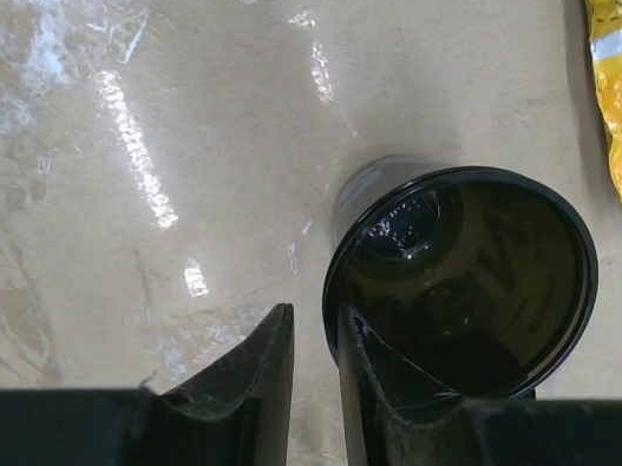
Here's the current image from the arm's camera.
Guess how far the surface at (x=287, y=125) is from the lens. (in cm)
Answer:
22.2 cm
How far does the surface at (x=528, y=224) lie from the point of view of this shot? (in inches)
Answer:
6.6 in
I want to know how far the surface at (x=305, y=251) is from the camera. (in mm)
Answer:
245 mm
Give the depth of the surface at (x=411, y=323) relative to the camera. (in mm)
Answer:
213 mm
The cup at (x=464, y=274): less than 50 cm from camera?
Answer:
Yep
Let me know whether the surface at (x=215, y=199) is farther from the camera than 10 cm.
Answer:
Yep
